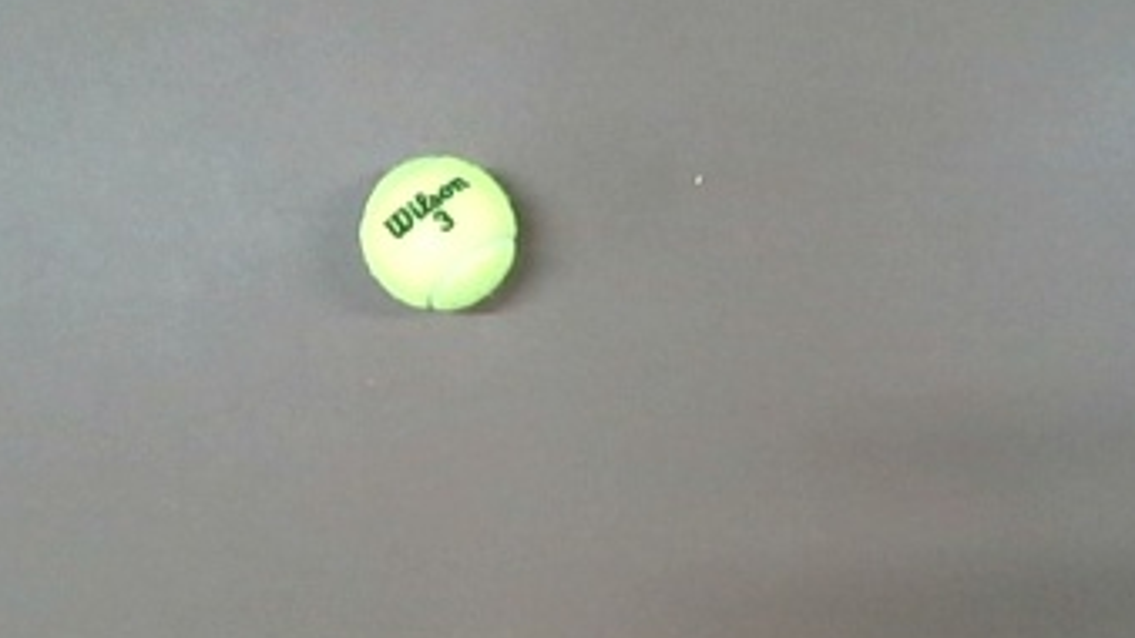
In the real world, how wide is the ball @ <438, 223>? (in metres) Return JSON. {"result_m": 0.067}
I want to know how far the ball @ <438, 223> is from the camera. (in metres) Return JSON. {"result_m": 0.557}
